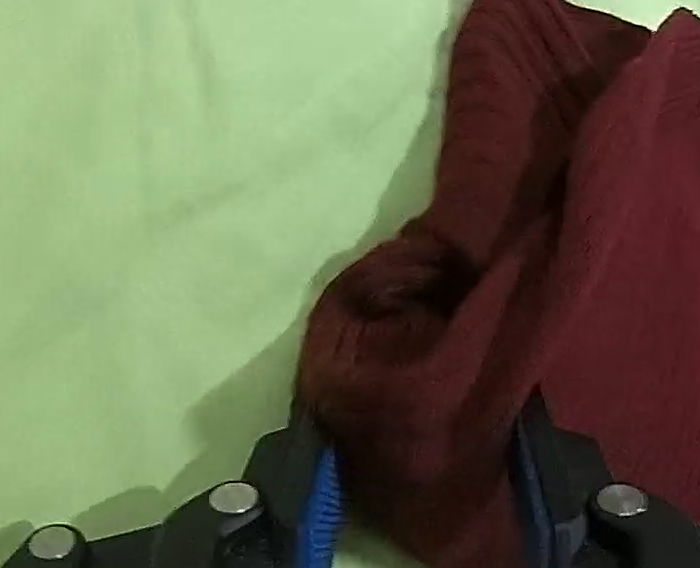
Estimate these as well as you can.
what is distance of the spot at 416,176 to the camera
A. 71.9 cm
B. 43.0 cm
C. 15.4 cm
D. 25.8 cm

C.

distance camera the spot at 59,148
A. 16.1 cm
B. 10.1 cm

B.

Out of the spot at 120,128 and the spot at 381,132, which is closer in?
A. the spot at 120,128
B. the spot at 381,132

A.

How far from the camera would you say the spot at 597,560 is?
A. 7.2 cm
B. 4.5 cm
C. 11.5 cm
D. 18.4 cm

A.

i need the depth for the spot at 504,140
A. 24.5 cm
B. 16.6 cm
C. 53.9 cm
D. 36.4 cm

B.

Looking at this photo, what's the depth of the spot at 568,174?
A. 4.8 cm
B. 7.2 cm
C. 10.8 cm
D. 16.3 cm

D.

